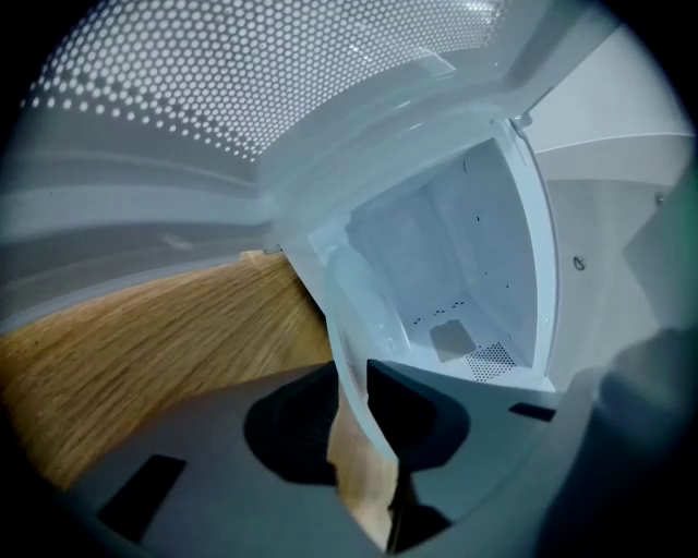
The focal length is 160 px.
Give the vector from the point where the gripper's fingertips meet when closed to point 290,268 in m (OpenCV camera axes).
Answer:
(-0.071, -0.065, 0.060)

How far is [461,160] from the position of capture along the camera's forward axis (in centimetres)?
13.2

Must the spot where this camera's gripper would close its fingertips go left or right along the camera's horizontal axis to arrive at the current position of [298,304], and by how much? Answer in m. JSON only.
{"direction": "left", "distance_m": 0.058}

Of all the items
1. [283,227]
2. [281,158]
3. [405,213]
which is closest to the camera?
[281,158]

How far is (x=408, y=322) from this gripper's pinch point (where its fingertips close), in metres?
0.323

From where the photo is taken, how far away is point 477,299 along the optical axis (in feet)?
0.996

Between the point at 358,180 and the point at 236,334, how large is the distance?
0.125m

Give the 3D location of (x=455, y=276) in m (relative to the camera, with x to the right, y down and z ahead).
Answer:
(0.248, -0.008, 0.345)

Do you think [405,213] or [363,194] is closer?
[363,194]

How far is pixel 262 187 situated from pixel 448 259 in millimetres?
380

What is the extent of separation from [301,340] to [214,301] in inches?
3.15

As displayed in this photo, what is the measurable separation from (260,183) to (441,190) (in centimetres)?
28.2

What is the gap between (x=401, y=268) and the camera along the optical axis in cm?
37.5

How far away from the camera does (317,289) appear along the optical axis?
0.146 metres

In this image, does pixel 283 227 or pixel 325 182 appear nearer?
pixel 325 182

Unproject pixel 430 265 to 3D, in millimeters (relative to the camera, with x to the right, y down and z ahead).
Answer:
(186, -33, 354)

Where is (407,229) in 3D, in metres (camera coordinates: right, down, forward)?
(0.127, -0.110, 0.340)

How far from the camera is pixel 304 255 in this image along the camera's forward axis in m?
0.136

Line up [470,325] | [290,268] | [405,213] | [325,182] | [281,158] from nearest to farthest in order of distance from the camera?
[281,158] → [325,182] → [290,268] → [470,325] → [405,213]

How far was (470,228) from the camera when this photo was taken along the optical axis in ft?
0.758

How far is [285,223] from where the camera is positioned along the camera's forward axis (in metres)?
0.104

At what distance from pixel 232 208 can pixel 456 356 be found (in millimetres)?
333

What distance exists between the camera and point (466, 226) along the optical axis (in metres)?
0.240

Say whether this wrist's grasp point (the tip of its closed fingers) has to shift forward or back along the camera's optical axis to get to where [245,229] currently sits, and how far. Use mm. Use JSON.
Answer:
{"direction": "back", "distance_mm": 35}

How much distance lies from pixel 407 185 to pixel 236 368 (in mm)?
337

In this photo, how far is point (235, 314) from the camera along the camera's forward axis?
0.313 feet

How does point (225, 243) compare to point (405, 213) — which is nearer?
point (225, 243)
